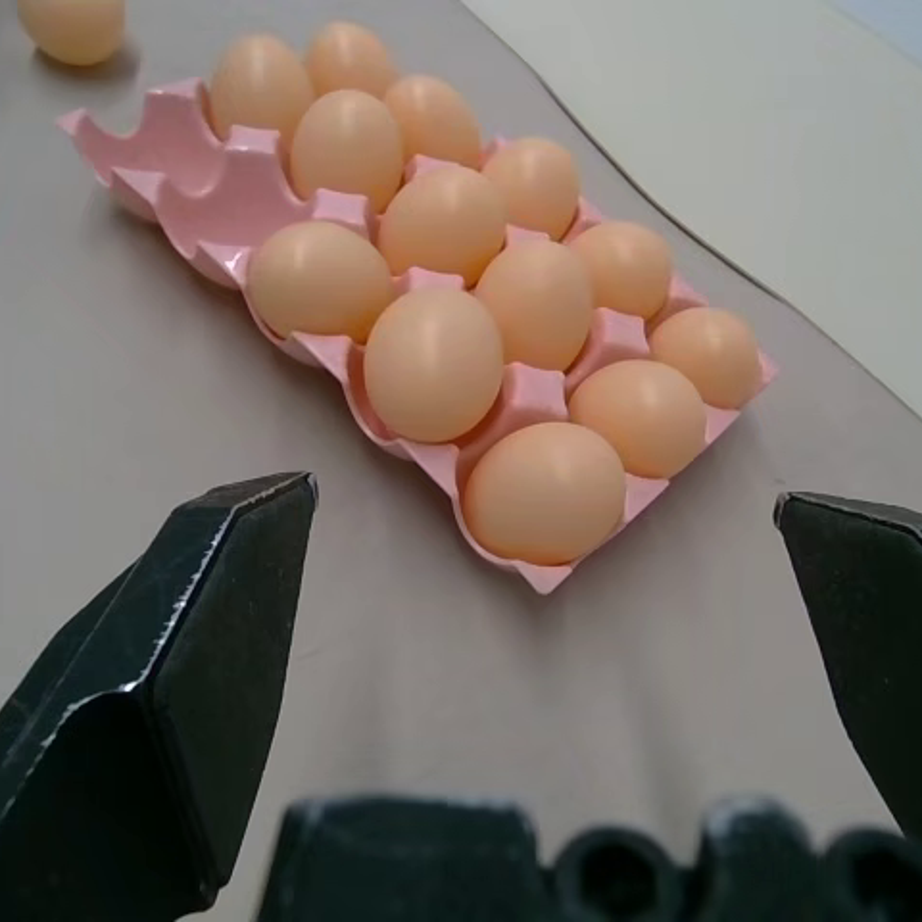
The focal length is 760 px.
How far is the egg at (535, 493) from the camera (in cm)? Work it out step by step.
Actual size ≈ 4.4 cm
Endpoints: (463, 493), (625, 493)
Size in pixels = 625 − 463 = 162 px
Depth = focal length × actual size ÷ size in pixels = 760 × 4.4 ÷ 162 = 20.6 cm
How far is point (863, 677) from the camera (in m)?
0.083
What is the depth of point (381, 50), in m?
0.310
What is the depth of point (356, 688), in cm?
19.4
